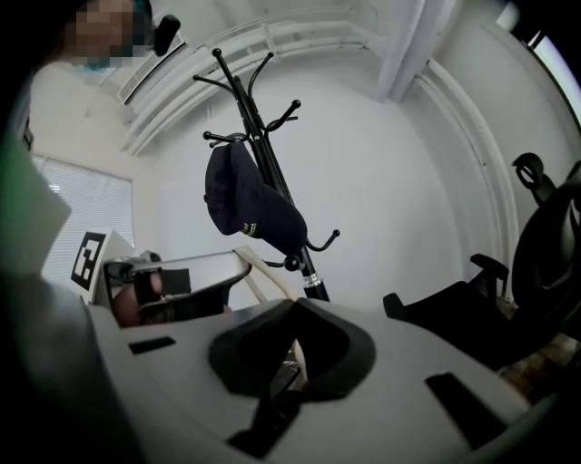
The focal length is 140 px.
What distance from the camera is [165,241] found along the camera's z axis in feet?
3.753

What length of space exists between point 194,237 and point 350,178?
53.67 inches

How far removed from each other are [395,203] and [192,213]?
1652mm

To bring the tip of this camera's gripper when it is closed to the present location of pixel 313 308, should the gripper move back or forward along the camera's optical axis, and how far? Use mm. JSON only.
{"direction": "back", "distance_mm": 23}

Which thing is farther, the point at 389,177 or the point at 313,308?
the point at 389,177

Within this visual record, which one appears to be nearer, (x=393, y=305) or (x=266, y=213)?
(x=266, y=213)

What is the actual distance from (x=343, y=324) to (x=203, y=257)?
0.110 meters

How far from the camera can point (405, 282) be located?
31.25 inches

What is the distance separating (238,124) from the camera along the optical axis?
1.044 meters

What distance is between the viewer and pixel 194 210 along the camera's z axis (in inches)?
42.73

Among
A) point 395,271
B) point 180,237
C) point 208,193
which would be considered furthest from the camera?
point 180,237

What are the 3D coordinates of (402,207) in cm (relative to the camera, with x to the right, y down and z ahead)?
(76.7, -16.0, 80.8)

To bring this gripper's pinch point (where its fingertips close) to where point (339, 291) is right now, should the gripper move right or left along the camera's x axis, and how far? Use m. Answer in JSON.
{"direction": "right", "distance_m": 0.325}

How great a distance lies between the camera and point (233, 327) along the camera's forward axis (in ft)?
0.186

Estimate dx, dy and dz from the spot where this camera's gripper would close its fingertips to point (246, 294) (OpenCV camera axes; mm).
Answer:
(-349, 444, 847)

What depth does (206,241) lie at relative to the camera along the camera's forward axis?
1.048 meters

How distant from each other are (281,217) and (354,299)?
0.909 meters

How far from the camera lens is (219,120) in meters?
1.092

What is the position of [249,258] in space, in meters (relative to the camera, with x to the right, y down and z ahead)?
(-0.038, 0.025, 0.115)

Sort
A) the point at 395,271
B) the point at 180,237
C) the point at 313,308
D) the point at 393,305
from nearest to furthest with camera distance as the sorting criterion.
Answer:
the point at 313,308 < the point at 393,305 < the point at 395,271 < the point at 180,237

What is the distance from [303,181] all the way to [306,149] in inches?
10.29

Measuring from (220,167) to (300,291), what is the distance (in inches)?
34.67

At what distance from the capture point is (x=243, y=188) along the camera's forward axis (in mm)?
215

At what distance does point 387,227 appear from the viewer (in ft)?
2.702

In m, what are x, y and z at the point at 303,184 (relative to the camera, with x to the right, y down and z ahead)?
(0.071, -0.314, 0.917)

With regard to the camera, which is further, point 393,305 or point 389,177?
point 389,177

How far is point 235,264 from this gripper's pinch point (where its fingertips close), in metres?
0.049
